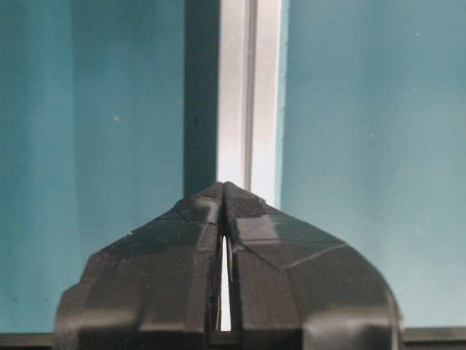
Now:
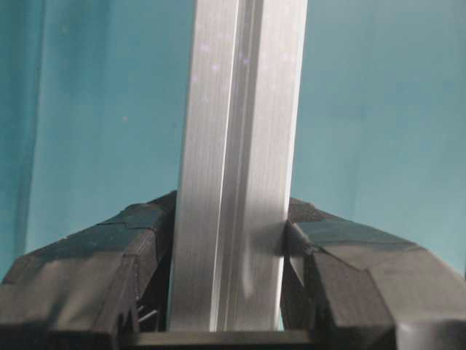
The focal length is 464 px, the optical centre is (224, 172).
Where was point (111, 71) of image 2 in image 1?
[60, 18]
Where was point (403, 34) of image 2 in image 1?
out of view
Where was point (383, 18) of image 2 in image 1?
out of view
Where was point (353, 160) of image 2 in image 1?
out of view
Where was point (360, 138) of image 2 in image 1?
out of view
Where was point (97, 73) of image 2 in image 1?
[37, 23]
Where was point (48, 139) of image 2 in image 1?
out of view
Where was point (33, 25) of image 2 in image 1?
out of view
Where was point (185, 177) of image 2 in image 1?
moved
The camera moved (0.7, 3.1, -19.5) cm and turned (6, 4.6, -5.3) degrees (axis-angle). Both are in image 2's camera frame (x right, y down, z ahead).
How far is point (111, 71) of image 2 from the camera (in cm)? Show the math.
Match in image 1: (60, 18)
Lens distortion: small
Without the rotation = (60, 18) rotated by (-6, -4.6, 5.3) degrees = (36, 50)
Shift in x = 36 - 111 = -75 px
Pixels from centre = 36 - 224 = -188 px
Depth = (focal length * move right - pixels from centre * move ahead) / shift = (464 * 0.7 - (-188) * (-19.5)) / (-75) = (324.8 - 3666) / (-75) = -3341.2 / (-75) = 44.5 cm
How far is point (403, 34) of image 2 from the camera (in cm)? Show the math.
Match in image 1: out of view, so can't triangulate
Estimated depth ~ 47.0 cm
